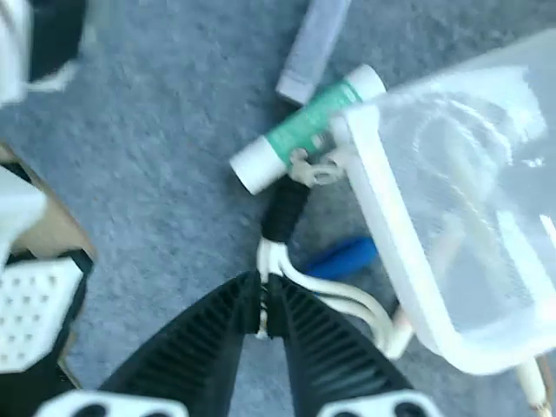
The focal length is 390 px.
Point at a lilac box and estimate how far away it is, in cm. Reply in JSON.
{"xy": [313, 48], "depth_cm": 19.3}
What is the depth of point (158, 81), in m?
0.202
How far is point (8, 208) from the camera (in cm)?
16.1
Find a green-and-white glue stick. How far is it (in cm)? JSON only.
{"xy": [305, 131], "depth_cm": 19.2}
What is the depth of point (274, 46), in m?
0.201
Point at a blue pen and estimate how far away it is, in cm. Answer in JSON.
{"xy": [340, 258], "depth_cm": 20.5}
